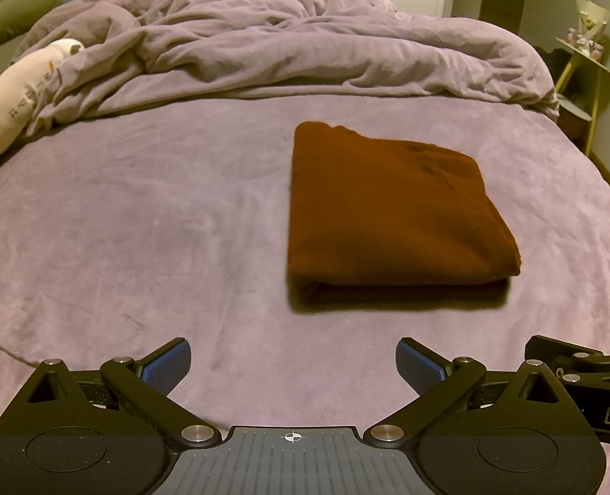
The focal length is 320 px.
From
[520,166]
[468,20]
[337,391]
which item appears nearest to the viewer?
[337,391]

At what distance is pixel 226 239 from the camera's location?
336 mm

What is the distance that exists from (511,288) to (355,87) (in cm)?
48.9

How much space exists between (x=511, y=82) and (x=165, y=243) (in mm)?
846

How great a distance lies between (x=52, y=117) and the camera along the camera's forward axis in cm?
53.4

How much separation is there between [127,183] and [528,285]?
53.6 cm

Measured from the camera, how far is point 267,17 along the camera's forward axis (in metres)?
0.73

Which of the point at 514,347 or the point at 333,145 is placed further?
the point at 333,145

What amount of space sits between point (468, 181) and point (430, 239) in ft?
0.41

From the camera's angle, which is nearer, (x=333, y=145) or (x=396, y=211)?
(x=396, y=211)

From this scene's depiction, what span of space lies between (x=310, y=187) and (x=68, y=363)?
30.1 cm

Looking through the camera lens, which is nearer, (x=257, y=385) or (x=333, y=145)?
(x=257, y=385)

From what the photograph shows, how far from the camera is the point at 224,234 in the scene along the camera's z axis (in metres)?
0.34

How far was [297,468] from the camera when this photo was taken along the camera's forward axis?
51 mm

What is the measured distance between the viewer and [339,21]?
726 millimetres

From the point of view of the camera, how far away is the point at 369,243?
0.26 metres

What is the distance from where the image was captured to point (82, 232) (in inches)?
13.53

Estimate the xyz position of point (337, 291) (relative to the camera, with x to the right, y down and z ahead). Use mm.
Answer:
(30, 39, 288)

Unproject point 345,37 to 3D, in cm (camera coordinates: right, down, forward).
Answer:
(9.1, -45.1, 57.5)

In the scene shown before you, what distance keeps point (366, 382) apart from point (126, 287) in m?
0.25

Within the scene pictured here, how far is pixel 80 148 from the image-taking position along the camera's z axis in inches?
19.33

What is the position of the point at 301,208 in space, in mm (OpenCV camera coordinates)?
(-3, -38, 305)

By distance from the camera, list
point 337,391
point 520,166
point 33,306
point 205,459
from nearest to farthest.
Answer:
1. point 205,459
2. point 337,391
3. point 33,306
4. point 520,166
